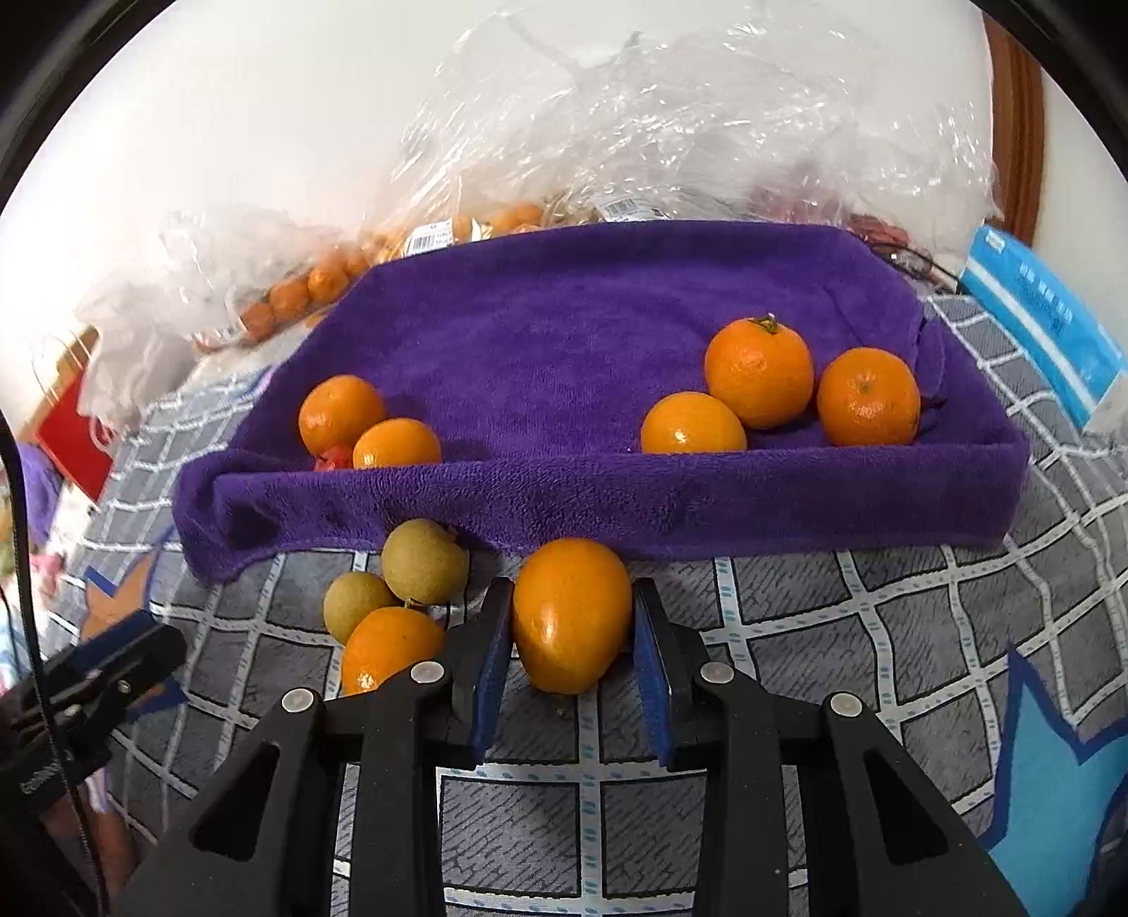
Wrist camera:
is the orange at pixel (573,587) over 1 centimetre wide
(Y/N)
Y
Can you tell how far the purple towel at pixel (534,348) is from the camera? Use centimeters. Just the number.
21.0
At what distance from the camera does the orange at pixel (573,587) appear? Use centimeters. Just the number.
10.2
